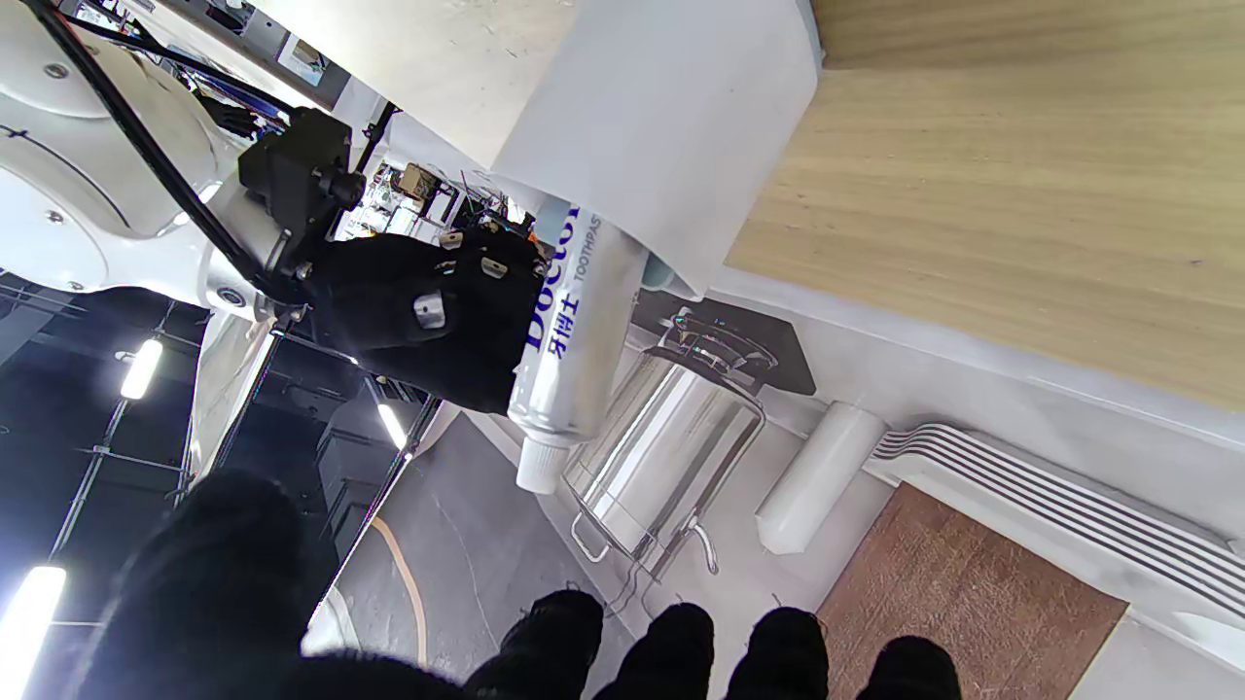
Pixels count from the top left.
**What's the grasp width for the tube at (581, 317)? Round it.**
approximately 0.03 m

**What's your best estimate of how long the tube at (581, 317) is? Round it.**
approximately 0.10 m

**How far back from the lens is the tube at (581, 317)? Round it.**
approximately 0.18 m

